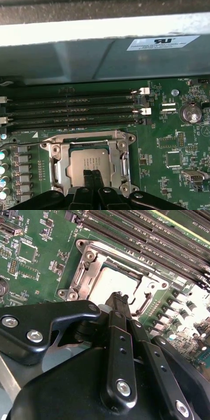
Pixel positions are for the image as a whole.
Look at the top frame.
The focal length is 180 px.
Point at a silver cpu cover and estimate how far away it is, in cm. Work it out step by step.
Location: (55, 162)
Endpoints: (49, 167), (129, 163)
Apparent size = √((129 − 49)² + (167 − 163)²) = 80 px
True size ≈ 8.3 cm
Depth = focal length × true size / apparent size = 180 × 8.3 / 80 = 18.7 cm
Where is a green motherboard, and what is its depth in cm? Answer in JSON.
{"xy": [169, 147], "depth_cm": 19.4}
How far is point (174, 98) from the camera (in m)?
0.196
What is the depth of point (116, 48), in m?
0.093
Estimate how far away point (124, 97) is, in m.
0.192
